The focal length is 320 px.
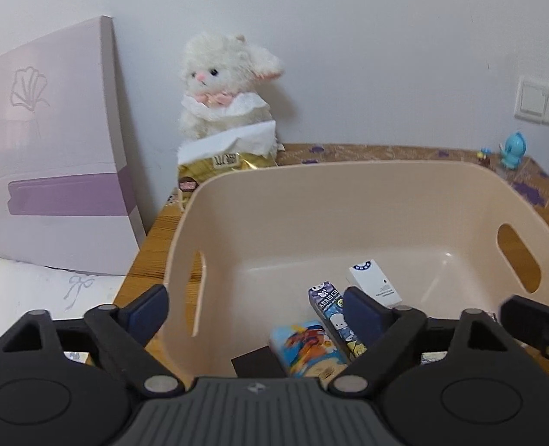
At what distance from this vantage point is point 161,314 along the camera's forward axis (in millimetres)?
130

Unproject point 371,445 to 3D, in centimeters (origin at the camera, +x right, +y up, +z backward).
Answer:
(1.7, -3.8, -4.4)

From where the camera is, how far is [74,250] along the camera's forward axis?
658mm

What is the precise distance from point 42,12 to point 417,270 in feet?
2.62

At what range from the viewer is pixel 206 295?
26.8cm

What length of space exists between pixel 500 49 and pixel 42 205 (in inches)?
40.27

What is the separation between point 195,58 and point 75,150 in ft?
1.02

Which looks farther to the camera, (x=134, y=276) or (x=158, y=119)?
(x=158, y=119)

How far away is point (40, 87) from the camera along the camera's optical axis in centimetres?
47.4

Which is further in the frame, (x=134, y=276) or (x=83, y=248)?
(x=83, y=248)

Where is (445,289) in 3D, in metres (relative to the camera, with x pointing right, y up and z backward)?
(0.188, -0.074, -0.313)

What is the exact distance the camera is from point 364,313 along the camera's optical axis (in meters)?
0.12

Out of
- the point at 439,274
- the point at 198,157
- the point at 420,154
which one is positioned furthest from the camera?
the point at 420,154

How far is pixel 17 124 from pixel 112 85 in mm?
260

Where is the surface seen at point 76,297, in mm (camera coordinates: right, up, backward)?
(-458, -179, -637)

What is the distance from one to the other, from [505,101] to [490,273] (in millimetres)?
441

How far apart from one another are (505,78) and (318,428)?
69.5 centimetres

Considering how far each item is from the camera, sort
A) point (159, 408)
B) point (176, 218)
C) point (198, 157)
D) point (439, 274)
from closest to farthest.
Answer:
point (159, 408)
point (439, 274)
point (198, 157)
point (176, 218)

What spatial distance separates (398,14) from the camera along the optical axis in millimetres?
435

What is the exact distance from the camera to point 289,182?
29.9 cm

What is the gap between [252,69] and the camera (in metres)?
0.44

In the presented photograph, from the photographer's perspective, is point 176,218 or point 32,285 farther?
point 32,285

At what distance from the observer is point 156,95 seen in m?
0.55
